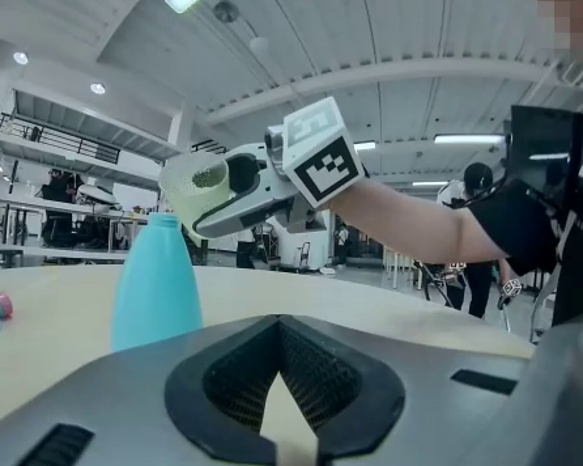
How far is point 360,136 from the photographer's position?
11.149 feet

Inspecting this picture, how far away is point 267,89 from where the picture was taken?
228.0 centimetres

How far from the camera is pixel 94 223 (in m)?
3.052

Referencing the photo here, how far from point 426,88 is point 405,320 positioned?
9.982 feet

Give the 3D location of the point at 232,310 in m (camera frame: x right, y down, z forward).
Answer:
(-0.099, 0.134, 0.315)

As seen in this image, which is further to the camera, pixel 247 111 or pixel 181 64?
pixel 247 111

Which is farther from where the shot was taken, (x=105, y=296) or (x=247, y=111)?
(x=247, y=111)

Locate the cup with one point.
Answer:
(194,186)

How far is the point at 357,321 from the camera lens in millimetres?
304

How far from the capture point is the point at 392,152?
3616mm

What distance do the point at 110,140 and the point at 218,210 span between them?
101.65 inches

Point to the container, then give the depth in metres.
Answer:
(156, 280), 0.118 metres

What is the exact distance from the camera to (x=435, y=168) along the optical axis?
4320 mm

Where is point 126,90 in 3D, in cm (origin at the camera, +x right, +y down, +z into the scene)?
(-209.2, -181.6, 165.2)

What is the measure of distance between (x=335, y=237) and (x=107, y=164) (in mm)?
6109

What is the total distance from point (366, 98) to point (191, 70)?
2.367m

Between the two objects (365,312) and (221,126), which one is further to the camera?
(221,126)

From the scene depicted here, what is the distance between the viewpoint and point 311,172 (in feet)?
0.560

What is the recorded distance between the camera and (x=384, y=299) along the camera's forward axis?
1.414 ft
